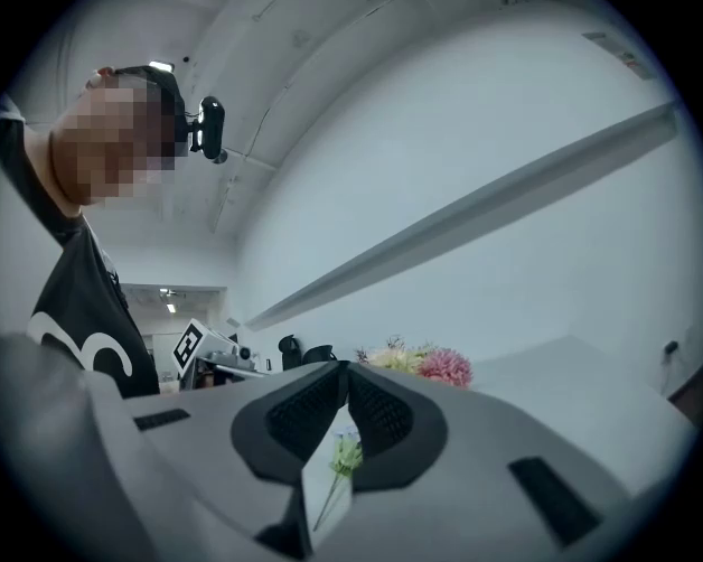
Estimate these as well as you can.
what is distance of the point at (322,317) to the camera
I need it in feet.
4.4 ft from the camera.
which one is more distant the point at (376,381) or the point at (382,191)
The point at (382,191), it's more distant.
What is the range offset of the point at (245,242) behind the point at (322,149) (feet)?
My estimate is 3.4 ft.
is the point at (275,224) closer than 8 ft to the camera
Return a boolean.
True
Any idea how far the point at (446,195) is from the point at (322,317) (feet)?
It comes to 3.8 ft.
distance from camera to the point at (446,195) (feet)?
2.2 ft from the camera.
